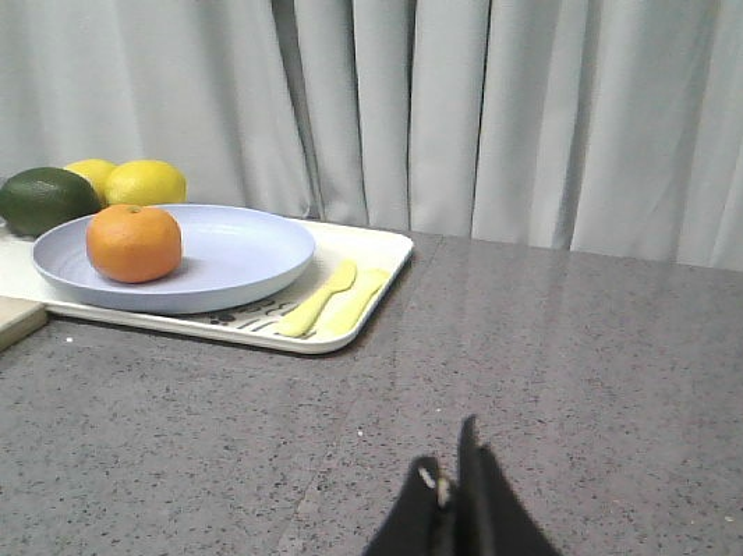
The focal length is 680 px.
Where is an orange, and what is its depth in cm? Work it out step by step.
Pixel: (134, 243)
Opposite edges: (134, 205), (134, 282)
Size in the image = 282 - 205 = 77 px
True size ≈ 6.4 cm
Depth = focal length * true size / size in the image = 680 * 6.4 / 77 = 56.5 cm
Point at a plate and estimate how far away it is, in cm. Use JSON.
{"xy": [243, 254], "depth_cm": 66.4}
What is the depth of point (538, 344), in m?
0.55
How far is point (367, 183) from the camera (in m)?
0.78
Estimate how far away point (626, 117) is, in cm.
69.2
